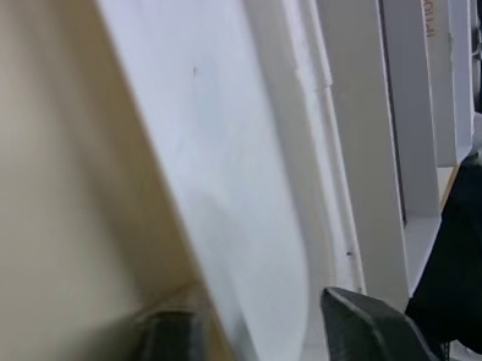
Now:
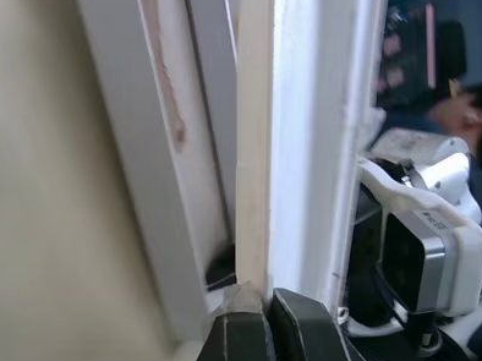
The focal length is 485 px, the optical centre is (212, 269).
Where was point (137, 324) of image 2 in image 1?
hidden
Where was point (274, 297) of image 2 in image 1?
on the gripper
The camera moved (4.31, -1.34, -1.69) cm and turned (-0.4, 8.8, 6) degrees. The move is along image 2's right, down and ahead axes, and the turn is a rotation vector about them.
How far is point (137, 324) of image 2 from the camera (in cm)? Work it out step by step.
Match in image 1: hidden, so can't triangulate
Depth ≈ 16.4 cm
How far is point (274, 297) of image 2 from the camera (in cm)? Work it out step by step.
Match in image 1: it moves with the camera, so can't triangulate
Depth ≈ 8.9 cm
